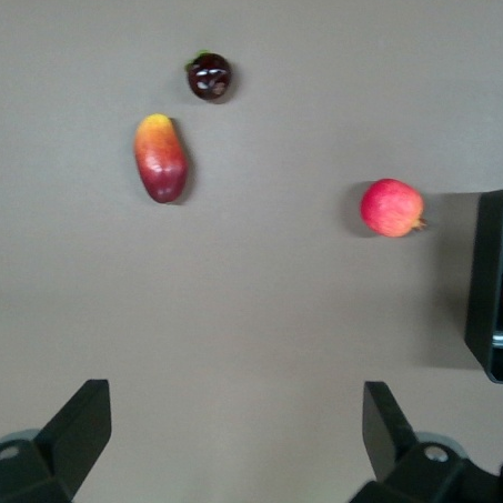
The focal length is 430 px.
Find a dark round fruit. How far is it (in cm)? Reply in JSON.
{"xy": [209, 72], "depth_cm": 55.9}
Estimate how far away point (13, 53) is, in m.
0.627
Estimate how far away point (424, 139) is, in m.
0.590
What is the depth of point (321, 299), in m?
0.631
